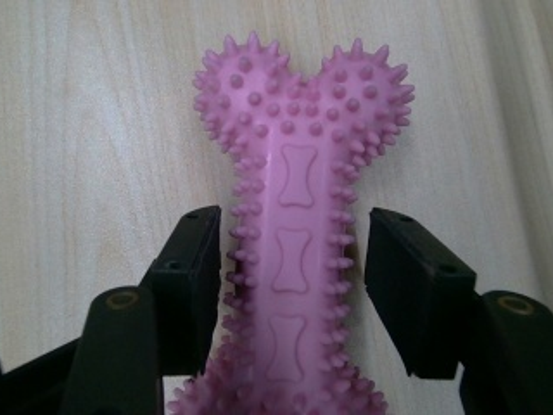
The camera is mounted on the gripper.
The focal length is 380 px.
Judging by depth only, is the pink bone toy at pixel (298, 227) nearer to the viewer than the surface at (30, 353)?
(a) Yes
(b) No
a
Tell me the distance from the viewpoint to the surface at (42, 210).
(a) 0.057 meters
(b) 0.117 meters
b
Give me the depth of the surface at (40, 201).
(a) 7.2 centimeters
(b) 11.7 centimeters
b
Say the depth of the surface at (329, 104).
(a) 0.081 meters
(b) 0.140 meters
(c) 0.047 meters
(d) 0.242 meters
a
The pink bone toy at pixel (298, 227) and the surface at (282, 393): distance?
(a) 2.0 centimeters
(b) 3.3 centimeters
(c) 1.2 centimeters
b
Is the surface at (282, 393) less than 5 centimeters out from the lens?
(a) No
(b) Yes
a
